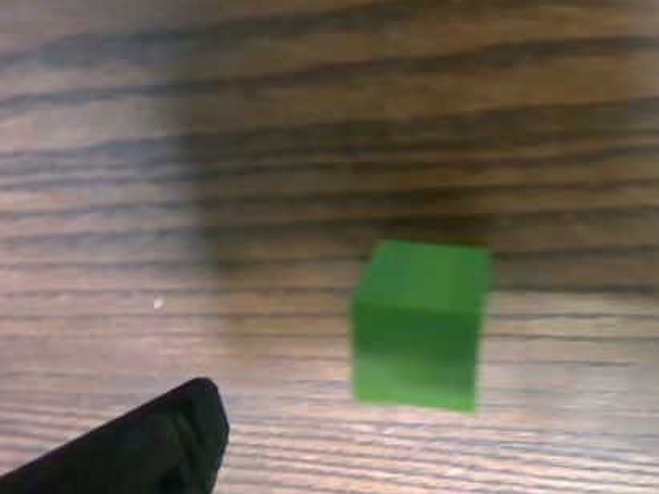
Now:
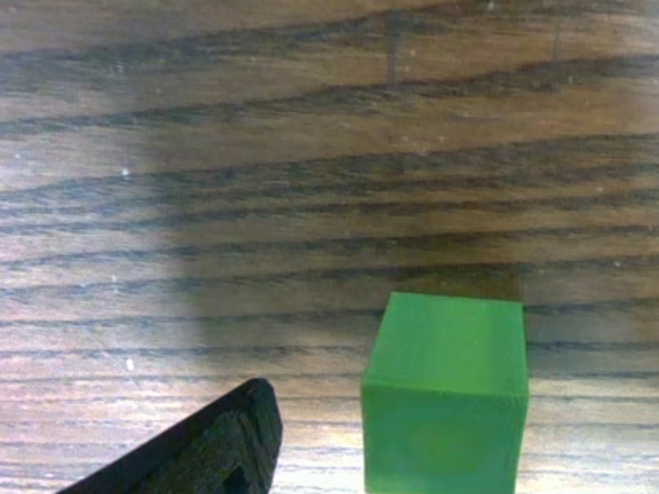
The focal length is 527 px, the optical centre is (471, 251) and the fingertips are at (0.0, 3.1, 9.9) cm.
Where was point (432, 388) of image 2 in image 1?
[406, 307]
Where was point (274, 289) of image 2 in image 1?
[282, 237]
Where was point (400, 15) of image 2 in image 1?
[384, 6]
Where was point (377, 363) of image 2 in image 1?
[363, 288]
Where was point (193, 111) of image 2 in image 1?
[217, 84]
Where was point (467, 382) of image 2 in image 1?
[434, 304]
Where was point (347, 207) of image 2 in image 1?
[342, 166]
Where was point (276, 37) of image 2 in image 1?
[284, 24]
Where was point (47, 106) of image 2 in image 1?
[99, 79]
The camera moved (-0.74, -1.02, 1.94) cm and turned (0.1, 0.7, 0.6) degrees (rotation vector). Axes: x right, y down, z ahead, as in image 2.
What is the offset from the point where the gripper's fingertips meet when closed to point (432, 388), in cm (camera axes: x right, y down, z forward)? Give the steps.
Same point in image 1: (406, 307)
Lens distortion: small
Corrected for the turn = (406, 307) rotated by (-0.1, -0.7, -0.6) degrees = (400, 309)
Parallax in y = 309 - 388 = -79 px
Pixels from centre = 309 - 251 = 58 px
Depth = (focal length * move down - pixels from centre * move ahead) / parallax = (527 * (-1.02) - 58 * 1.94) / (-79) = (-537.54 - 112.52) / (-79) = -650.06 / (-79) = 8.2 cm
Right of the camera = (x - centre x) * depth / focal length = (432 - 471) * 8.2 / 527 = -0.6 cm
Down from the camera = (y - centre y) * depth / focal length = (388 - 251) * 8.2 / 527 = 2.1 cm
Offset = (right, down, depth) - fingertips = (-0.6, 2.1, 8.2) - (0.0, 3.1, 9.9) = (-0.6, -1.0, -1.7) cm
Is that point where the fingertips would close? maybe
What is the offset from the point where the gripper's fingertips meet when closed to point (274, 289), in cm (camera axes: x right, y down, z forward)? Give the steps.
Same point in image 1: (282, 237)
Lens distortion: small
Corrected for the turn = (282, 237) rotated by (-0.1, -0.7, -0.6) degrees = (275, 240)
Parallax in y = 240 - 289 = -49 px
Pixels from centre = 240 - 251 = -11 px
Depth = (focal length * move down - pixels from centre * move ahead) / parallax = (527 * (-1.02) - (-11) * 1.94) / (-49) = (-537.54 - (-21.34)) / (-49) = -516.2 / (-49) = 10.5 cm
Right of the camera = (x - centre x) * depth / focal length = (274 - 471) * 10.5 / 527 = -3.9 cm
Down from the camera = (y - centre y) * depth / focal length = (289 - 251) * 10.5 / 527 = 0.8 cm
Offset = (right, down, depth) - fingertips = (-3.9, 0.8, 10.5) - (0.0, 3.1, 9.9) = (-3.9, -2.3, 0.6) cm
Is that point where the fingertips would close? no
